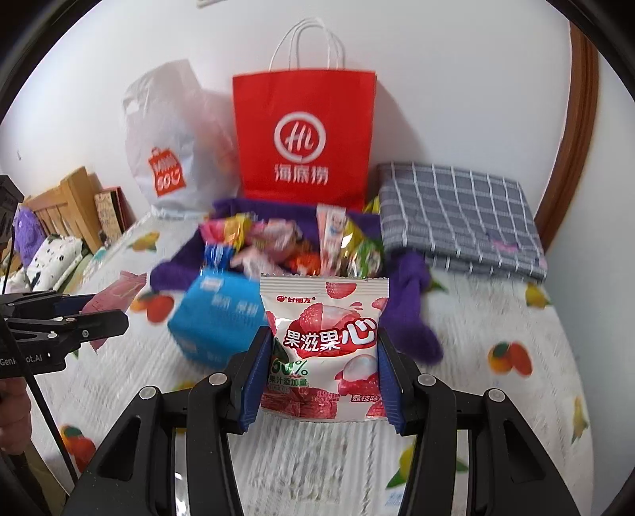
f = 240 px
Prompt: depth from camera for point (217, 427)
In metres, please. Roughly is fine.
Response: 0.05 metres

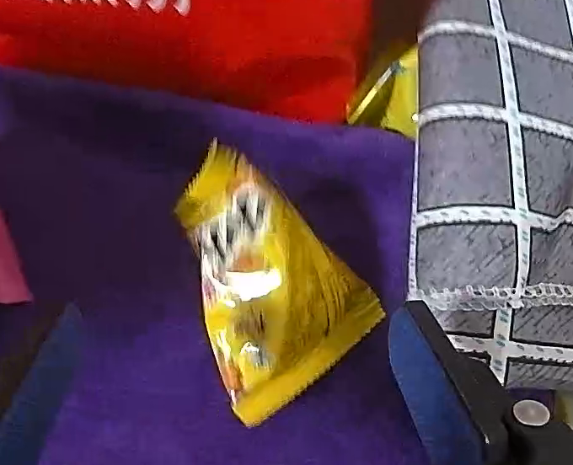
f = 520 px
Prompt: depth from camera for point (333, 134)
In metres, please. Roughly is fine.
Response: 0.20 metres

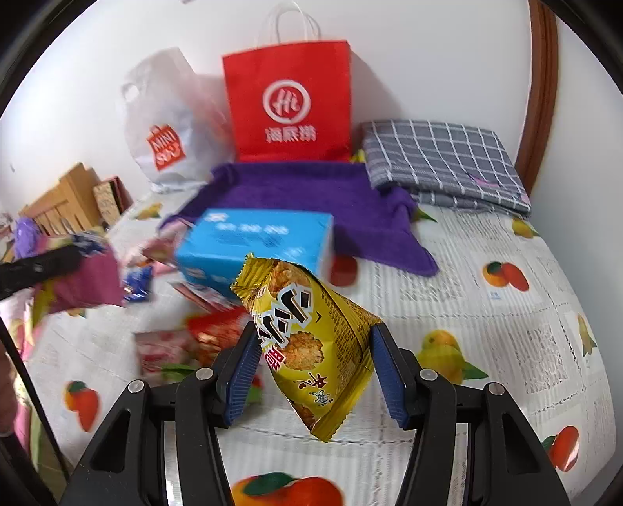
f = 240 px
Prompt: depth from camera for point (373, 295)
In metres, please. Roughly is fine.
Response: 0.24 metres

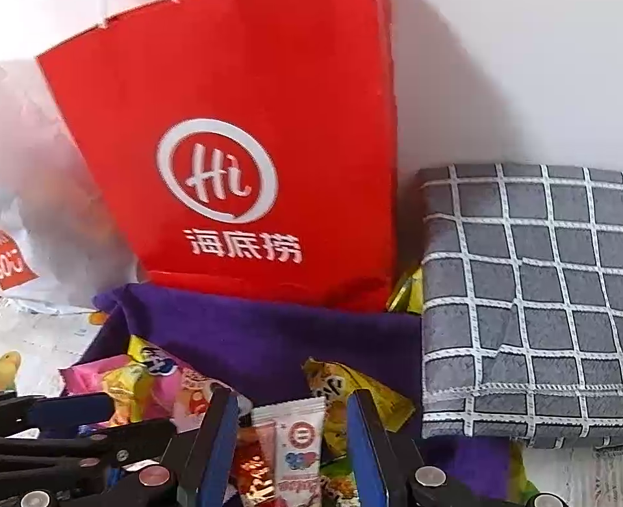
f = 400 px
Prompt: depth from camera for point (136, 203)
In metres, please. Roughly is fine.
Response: 0.29 metres

